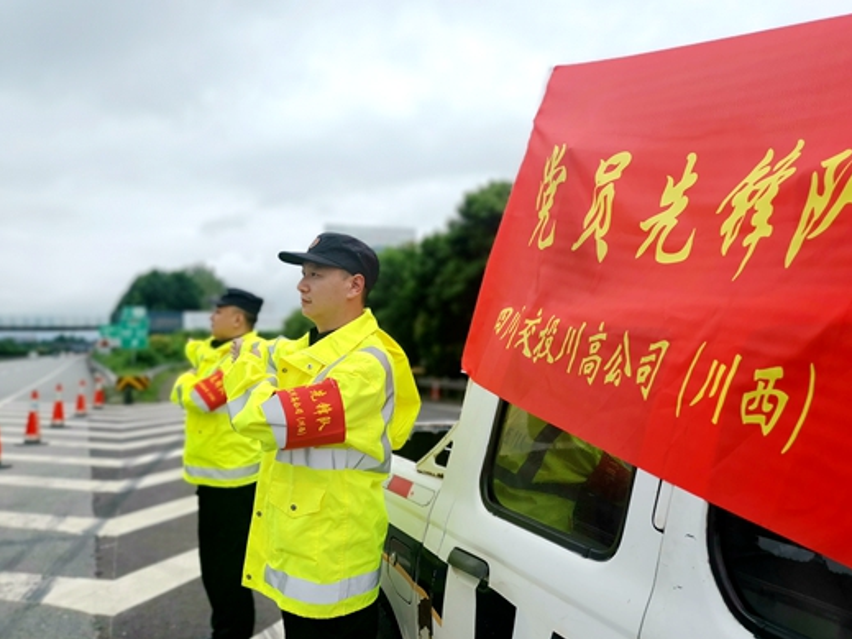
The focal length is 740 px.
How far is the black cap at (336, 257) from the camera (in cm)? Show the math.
Edges: (279, 252), (374, 285)
Actual size ≈ 28.0 cm
Apparent size = sqrt((374 - 279)^2 + (285 - 252)^2) = 101 px
Distance from the camera = focal length * actual size / apparent size = 740 * 28.0 / 101 = 205.1 cm
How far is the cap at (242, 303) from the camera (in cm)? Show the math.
Edges: (220, 296), (261, 307)
Actual size ≈ 20.2 cm
Apparent size = sqrt((261 - 220)^2 + (307 - 296)^2) = 42 px
Distance from the camera = focal length * actual size / apparent size = 740 * 20.2 / 42 = 355.9 cm
